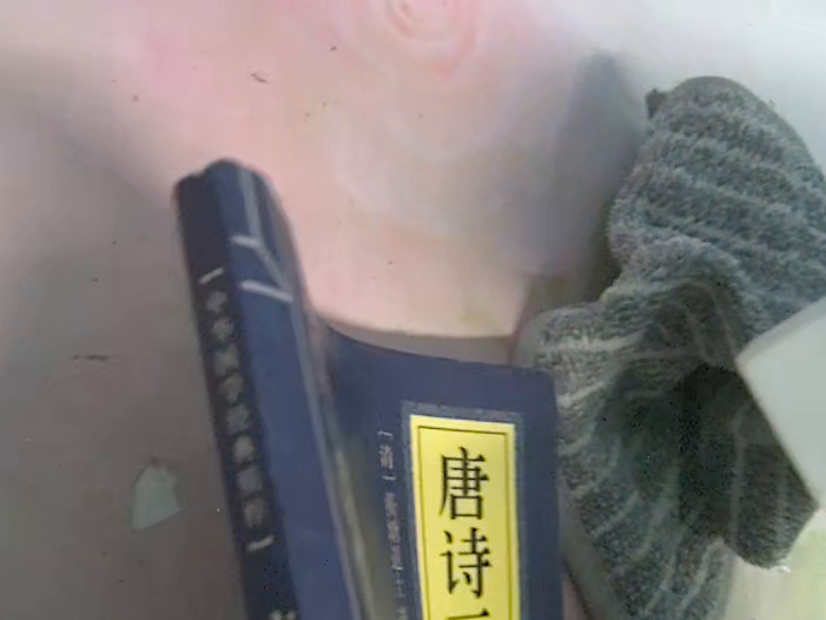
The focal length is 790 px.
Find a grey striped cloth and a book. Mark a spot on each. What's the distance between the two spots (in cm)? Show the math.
Grey striped cloth: at (732, 246), depth ≈ 19.5 cm
Book: at (385, 457), depth ≈ 13.0 cm
Gap across the image ≈ 9.6 cm
Depth gap = 19.5 − 13.0 = 6.5 cm
Distance = √(gap across the image² + depth gap²) = √(9.6² + 6.5²) = 11.6 cm
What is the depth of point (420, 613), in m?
0.131
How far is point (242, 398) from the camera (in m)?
0.076
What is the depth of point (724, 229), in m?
0.198
